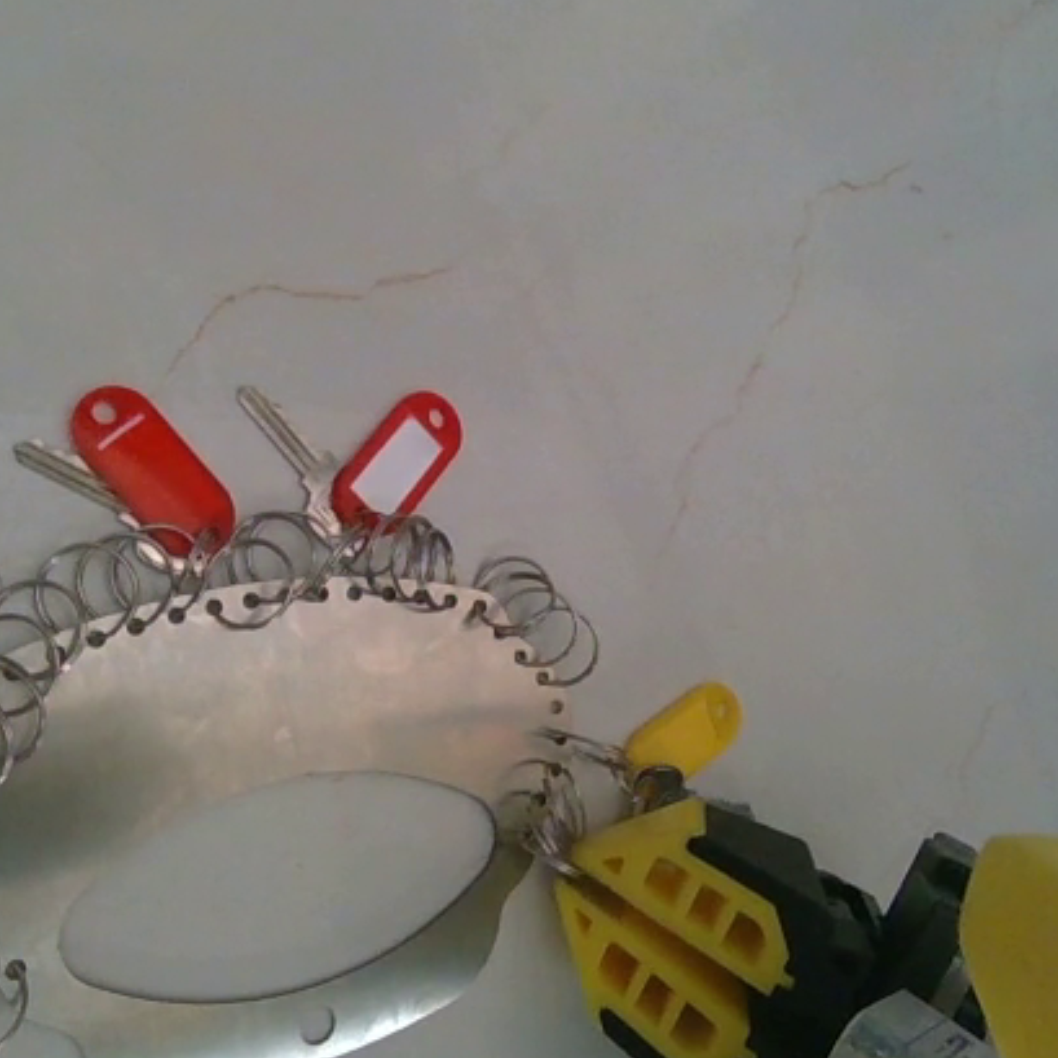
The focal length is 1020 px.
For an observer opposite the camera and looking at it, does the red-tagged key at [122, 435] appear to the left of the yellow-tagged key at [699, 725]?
No.

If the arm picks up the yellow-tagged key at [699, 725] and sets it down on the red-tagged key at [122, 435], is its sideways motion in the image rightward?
No.

